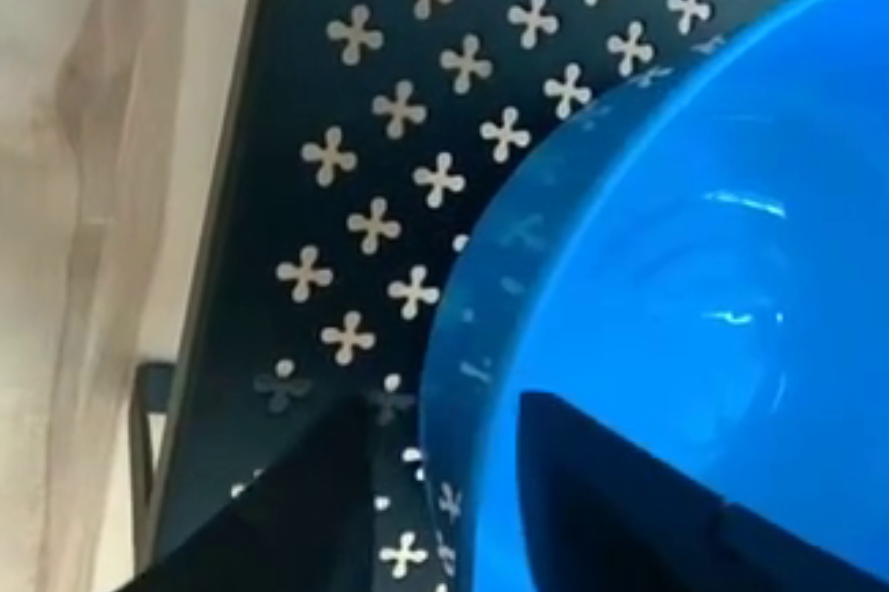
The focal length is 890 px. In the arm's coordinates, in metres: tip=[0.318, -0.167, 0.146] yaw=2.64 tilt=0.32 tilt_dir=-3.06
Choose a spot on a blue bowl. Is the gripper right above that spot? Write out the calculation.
Blue bowl: pixel (860, 257)
Going straight down, the gripper lands at: (427, 404)
Error right in the picture ≈ 0.074 m
Error up in the picture ≈ 0.018 m
Picture right, in the arm's axes = (cos(yaw), sin(yaw)) = (cos(2.64), sin(2.64)) = (-0.877, 0.481)
Picture up, in the arm's axes = (-sin(yaw), cos(yaw)) = (-0.481, -0.877)
Move = error right × picture right + error up × picture up = 0.074 × (-0.877, 0.481) + 0.018 × (-0.481, -0.877) = (-0.074, 0.020) m
Target = tip + move = (0.318, -0.167) + (-0.074, 0.020) = (0.244, -0.147) m
Distance to move = √((-0.074)² + 0.020²) = 0.077 m
Lined up (within 0.02 m)? 0.077 ≥ 0.02, so no
